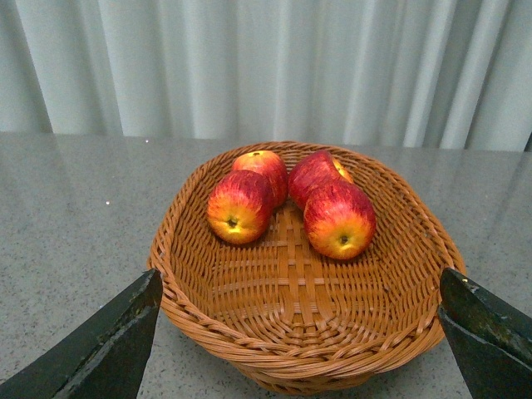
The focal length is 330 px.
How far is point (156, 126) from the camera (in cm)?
67.2
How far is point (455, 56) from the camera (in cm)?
58.1
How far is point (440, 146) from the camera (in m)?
0.657
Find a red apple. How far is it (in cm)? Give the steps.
Position in the image: (264, 162)
Edge pixels: (245, 154), (287, 190)
Span in the image = √((287 − 245)² + (190 − 154)²) = 55 px
Physical span ≈ 6.2 cm
Distance from the camera = focal length × physical span / span in the image = 330 × 6.2 / 55 = 37.2 cm
